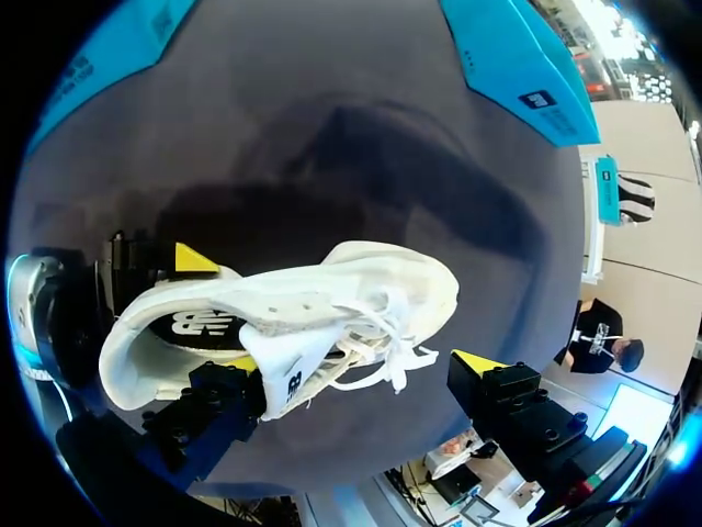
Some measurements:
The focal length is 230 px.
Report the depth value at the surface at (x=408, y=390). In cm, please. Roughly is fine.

approximately 28 centimeters

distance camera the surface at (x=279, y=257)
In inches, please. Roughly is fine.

approximately 7 inches

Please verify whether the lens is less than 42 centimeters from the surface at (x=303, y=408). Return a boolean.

true

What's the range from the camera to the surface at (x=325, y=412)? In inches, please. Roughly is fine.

approximately 9 inches

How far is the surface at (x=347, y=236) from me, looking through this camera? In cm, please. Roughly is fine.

approximately 21 centimeters

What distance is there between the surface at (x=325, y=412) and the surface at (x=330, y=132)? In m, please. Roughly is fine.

approximately 0.30 meters

